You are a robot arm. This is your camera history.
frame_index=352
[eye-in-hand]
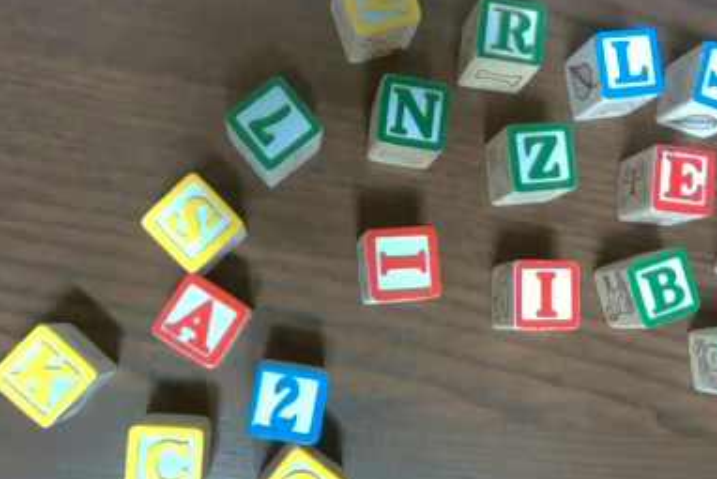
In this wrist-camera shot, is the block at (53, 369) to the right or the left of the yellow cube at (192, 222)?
Left
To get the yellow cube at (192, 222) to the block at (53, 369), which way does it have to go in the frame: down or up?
Down
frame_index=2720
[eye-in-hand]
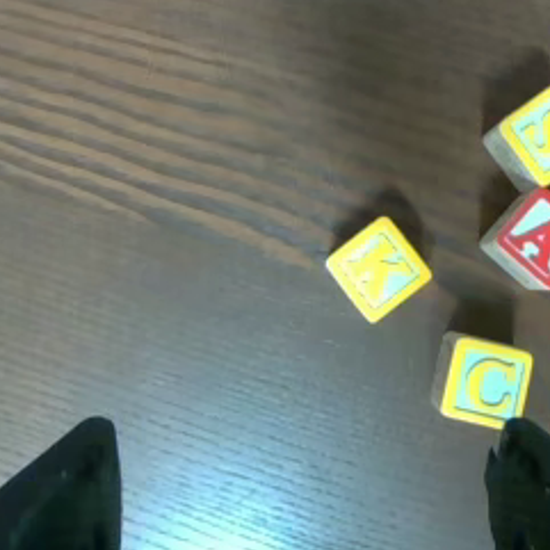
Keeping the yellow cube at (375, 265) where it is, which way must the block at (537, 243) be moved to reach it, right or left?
Left
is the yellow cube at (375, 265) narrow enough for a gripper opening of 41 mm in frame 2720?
Yes
